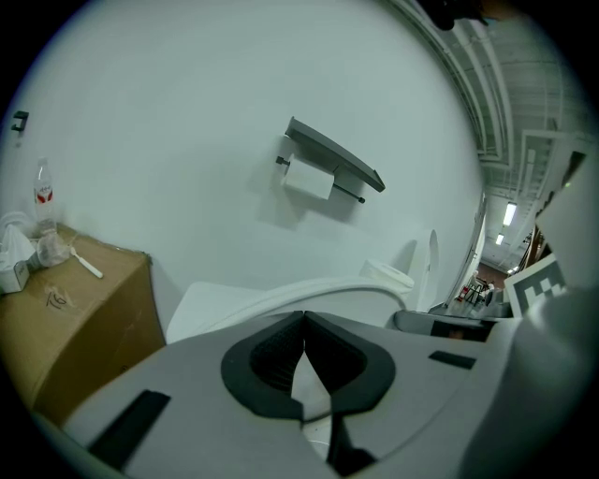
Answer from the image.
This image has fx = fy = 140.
The picture puts pixel 335,169 at a depth of 0.314 m.
The picture puts pixel 266,304 at a depth of 0.094 m.
The picture puts pixel 269,126 at a depth of 0.273 m.
The picture puts pixel 262,260 at a depth of 0.381 m.
The picture puts pixel 256,280 at a depth of 0.391 m.
The picture puts pixel 257,206 at a depth of 0.335 m.
In this image, the depth of pixel 342,118 is roughly 0.313 m.
Pixel 342,118 lies at a distance from pixel 266,304 of about 0.466 m.
